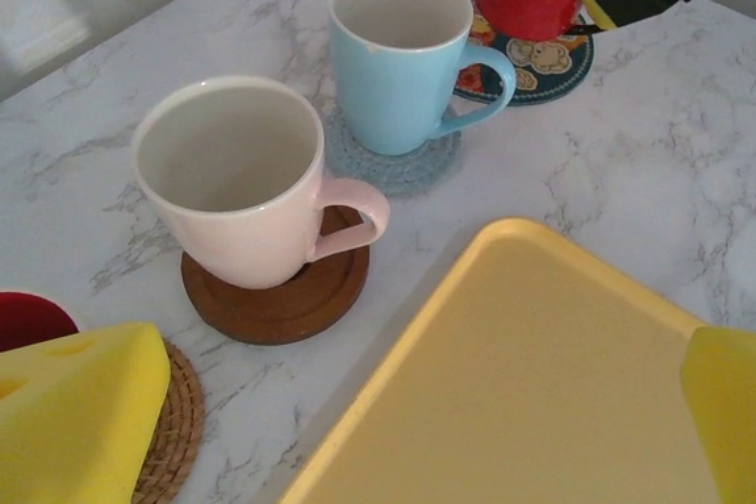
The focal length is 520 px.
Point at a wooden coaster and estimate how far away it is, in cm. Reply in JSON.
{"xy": [296, 309], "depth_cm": 29.0}
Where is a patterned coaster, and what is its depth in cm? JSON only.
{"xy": [550, 69], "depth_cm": 43.6}
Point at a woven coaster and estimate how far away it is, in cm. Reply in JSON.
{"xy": [174, 448], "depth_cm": 24.8}
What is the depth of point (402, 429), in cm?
26.5
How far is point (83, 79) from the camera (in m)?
0.38
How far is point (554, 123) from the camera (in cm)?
40.4
